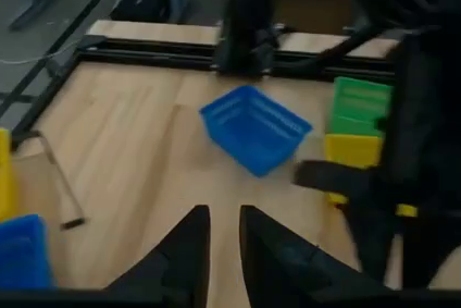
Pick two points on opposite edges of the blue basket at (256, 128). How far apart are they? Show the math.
Physical size ≈ 12.0 cm
Opposite edges: (229, 153), (272, 100)
Size in pixels = √((272 − 229)² + (153 − 100)²) = 68 px
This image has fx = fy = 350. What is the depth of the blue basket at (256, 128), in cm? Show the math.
Distance from the camera = focal length × physical size ÷ size in pixels = 350 × 12.0 ÷ 68 = 61.8 cm
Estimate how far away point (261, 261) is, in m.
0.08
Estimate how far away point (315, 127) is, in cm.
63.5
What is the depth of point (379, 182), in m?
0.25
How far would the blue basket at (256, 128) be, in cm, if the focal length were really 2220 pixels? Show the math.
Distance from the camera = focal length × physical size ÷ size in pixels = 2220 × 12.0 ÷ 68 = 391.8 cm
